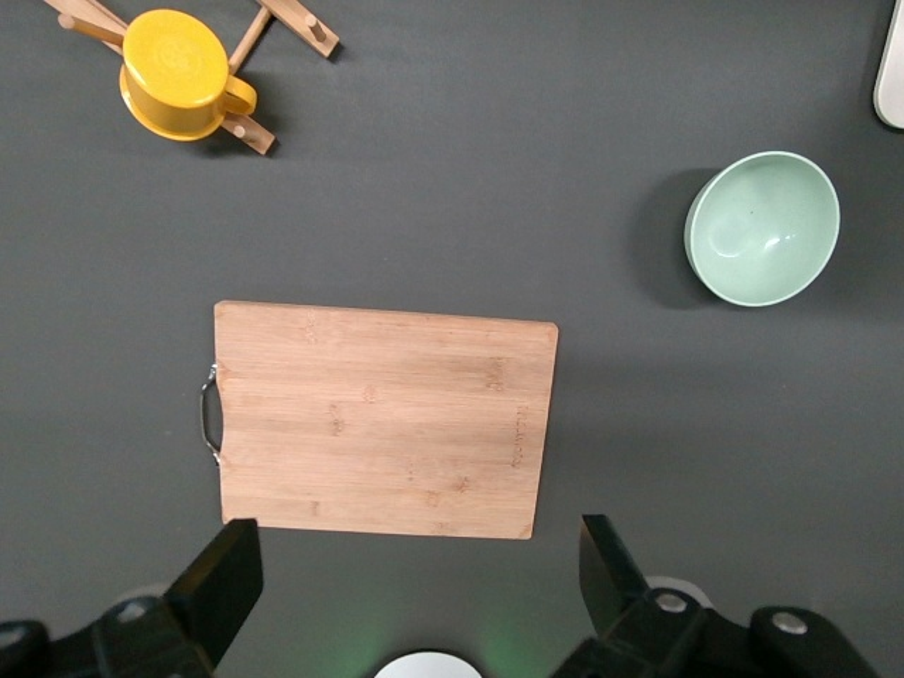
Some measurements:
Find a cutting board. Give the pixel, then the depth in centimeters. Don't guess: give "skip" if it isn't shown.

(380, 418), 55.4 cm

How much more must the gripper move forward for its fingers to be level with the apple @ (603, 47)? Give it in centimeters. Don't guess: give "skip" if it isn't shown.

skip

